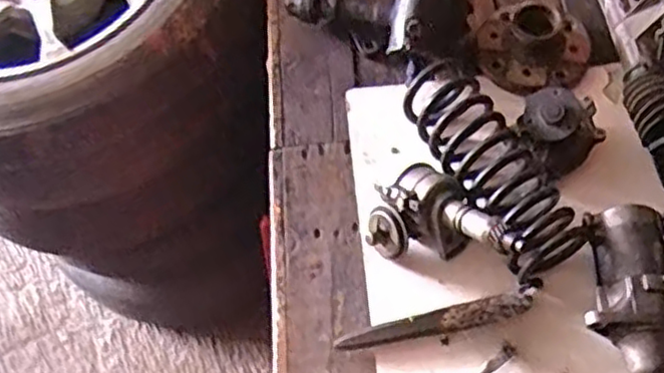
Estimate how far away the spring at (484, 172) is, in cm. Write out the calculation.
Opposite edges: (424, 67), (559, 264)
Actual span ~ 26.6 cm
Span in pixels = sqrt((559 - 424)**2 + (264 - 67)**2) = 239 px
Focal length ~ 700 px
Distance = focal length * actual span / span in pixels = 700 * 26.6 / 239 = 77.9 cm
